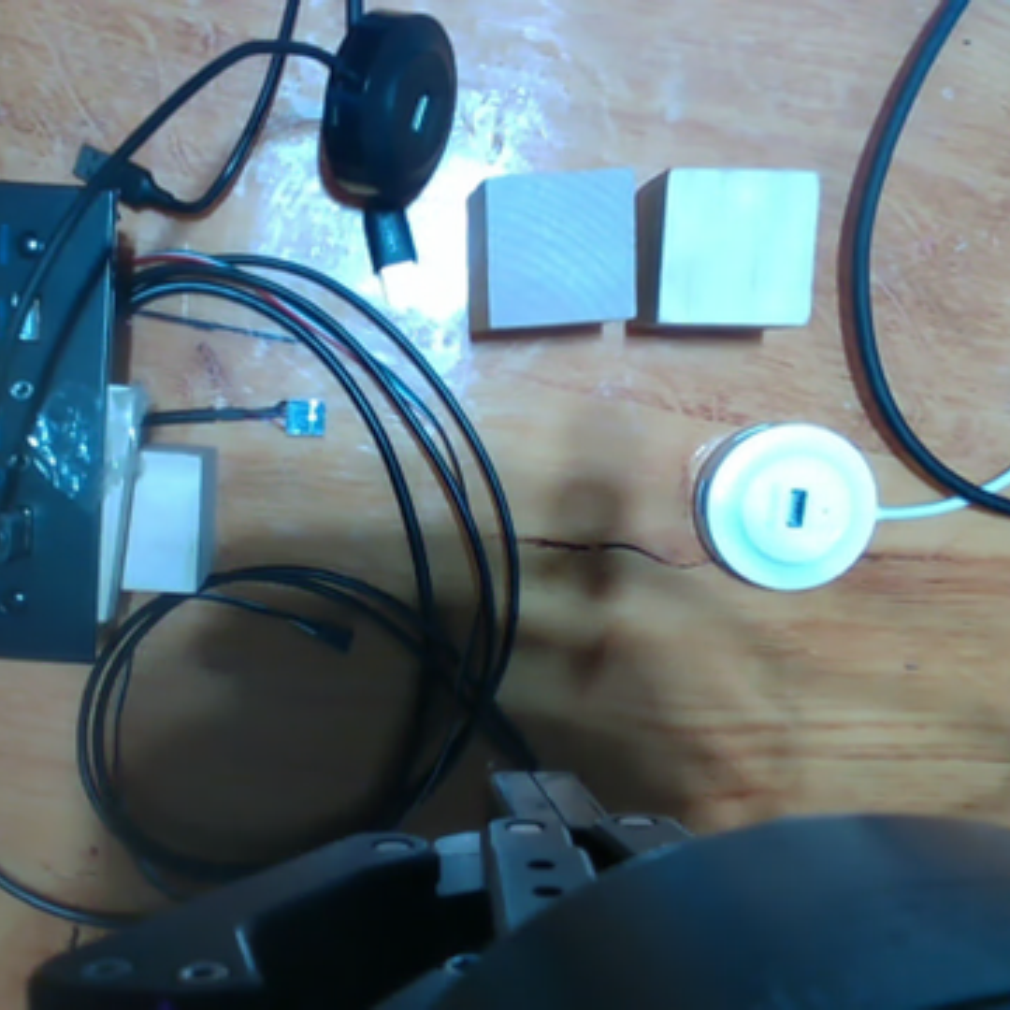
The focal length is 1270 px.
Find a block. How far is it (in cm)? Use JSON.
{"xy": [554, 220], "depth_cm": 41.2}
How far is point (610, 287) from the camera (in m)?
0.414
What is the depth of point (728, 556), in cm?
45.5
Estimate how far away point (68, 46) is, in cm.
45.9
